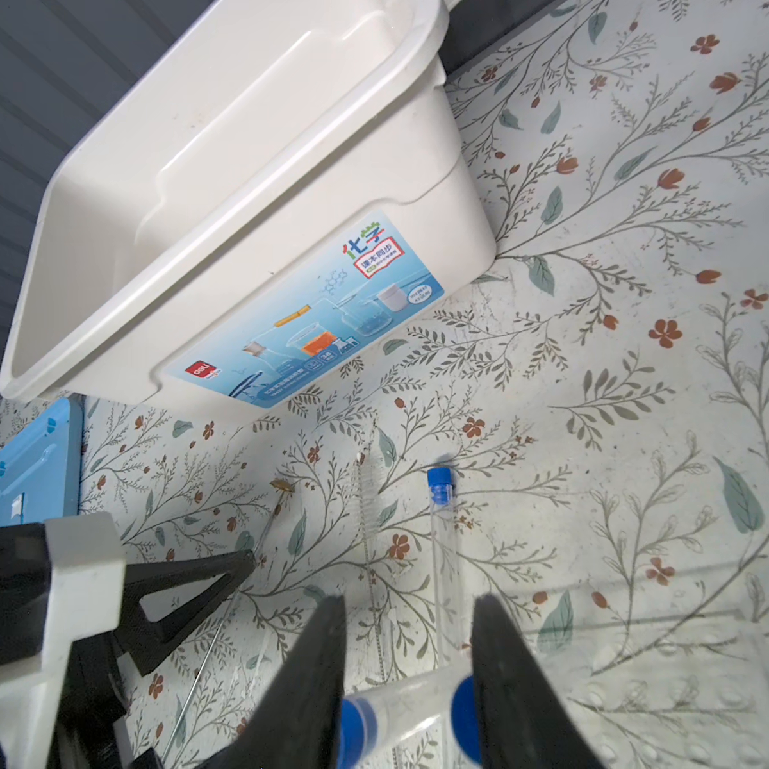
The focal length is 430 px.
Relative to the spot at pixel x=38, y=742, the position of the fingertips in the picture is higher.
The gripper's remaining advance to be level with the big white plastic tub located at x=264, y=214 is 16.6 centimeters.
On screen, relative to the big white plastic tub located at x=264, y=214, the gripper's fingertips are lower.
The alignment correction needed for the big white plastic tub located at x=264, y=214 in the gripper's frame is 7.0 centimeters to the left and 5.7 centimeters up.
